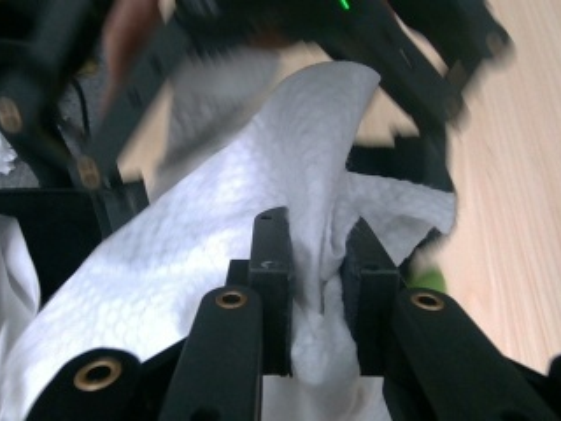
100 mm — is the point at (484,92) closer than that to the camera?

no

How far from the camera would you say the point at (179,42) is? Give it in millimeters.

103 mm

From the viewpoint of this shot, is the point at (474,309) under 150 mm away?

no

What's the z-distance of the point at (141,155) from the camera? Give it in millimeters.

279 mm

